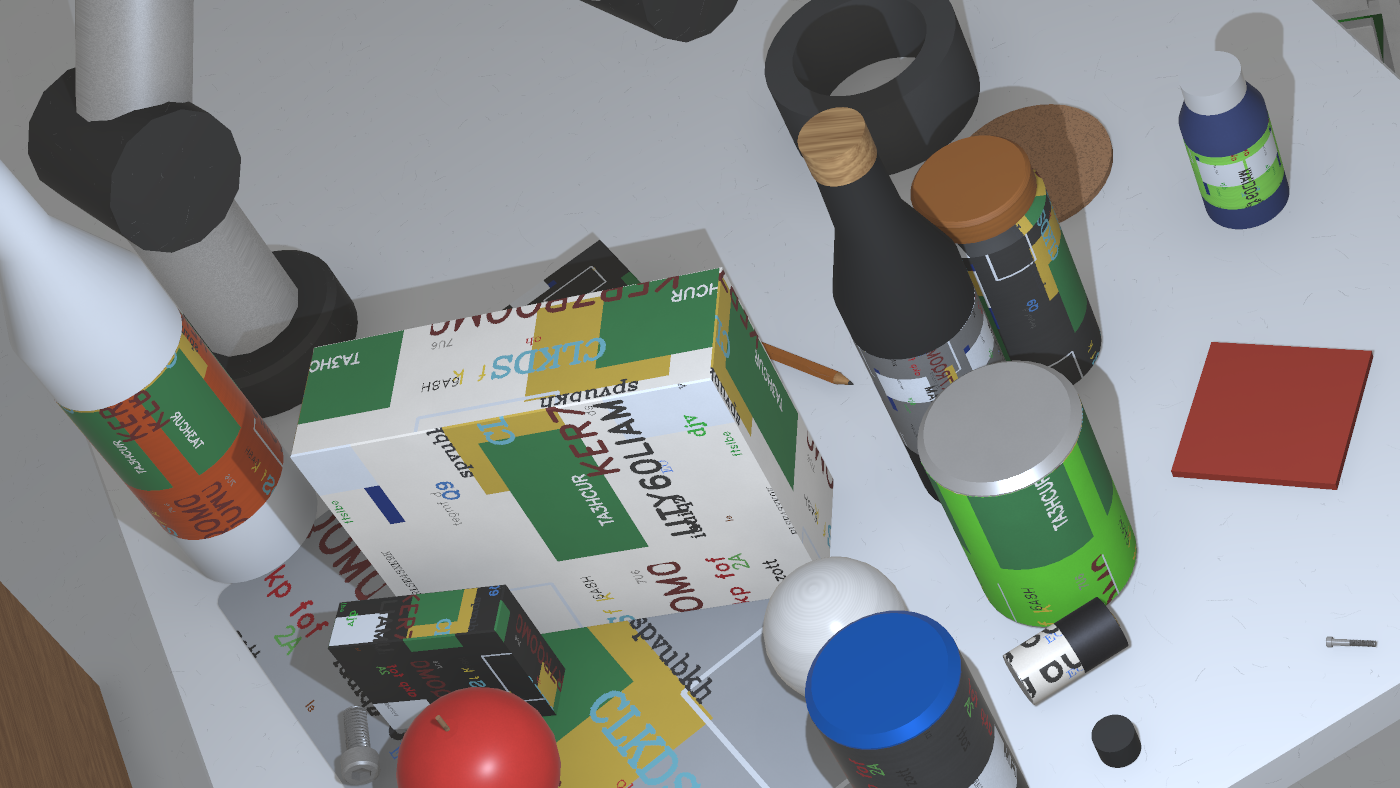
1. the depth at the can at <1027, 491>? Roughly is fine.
Roughly 1.1 m.
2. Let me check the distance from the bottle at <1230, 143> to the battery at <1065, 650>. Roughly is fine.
Roughly 0.3 m.
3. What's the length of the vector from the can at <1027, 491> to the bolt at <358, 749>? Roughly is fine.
Roughly 0.4 m.
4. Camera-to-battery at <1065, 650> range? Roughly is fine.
Roughly 1.2 m.
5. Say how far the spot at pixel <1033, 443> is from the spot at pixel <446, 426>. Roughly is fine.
Roughly 0.3 m.
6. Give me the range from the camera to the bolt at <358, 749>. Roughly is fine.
Roughly 1.3 m.
